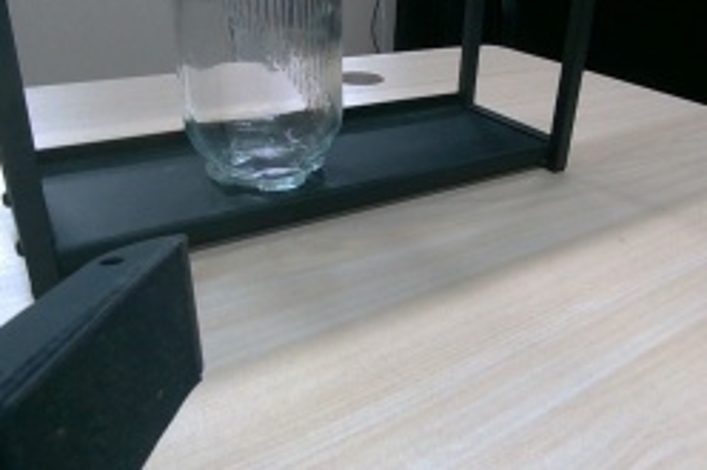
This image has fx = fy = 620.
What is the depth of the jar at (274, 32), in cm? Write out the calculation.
Real size ≈ 7.2 cm
Endpoints: (175, 32), (340, 32)
Apparent size = 340 - 175 = 165 px
Distance from the camera = focal length * real size / apparent size = 620 * 7.2 / 165 = 27.1 cm
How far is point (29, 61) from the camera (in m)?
1.457
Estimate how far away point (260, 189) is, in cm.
30.5
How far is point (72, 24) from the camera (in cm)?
147.8
